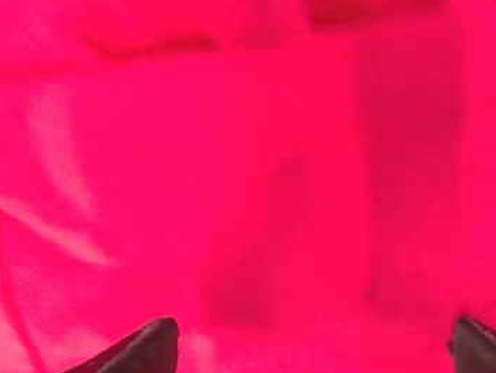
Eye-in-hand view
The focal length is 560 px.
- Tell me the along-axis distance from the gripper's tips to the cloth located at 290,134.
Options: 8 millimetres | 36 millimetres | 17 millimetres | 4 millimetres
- 36 millimetres
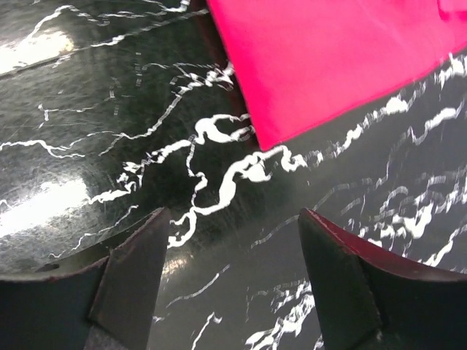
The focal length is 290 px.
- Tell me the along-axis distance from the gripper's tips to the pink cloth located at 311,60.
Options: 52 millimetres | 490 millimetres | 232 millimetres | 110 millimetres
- 110 millimetres
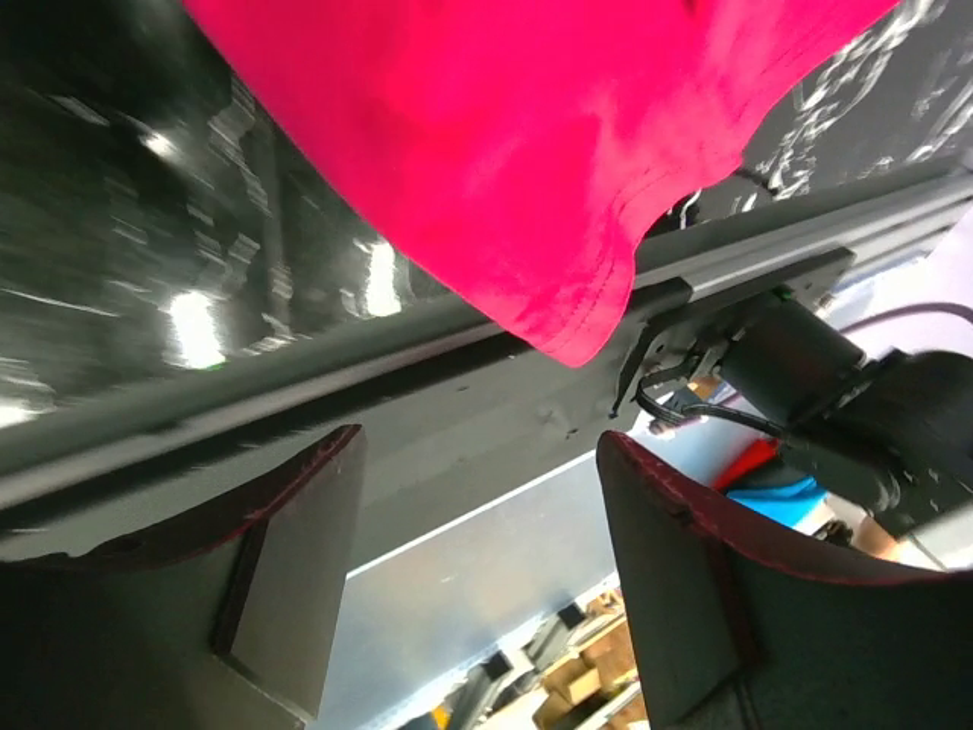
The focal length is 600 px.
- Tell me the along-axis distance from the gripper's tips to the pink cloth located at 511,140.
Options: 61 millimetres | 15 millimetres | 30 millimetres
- 61 millimetres
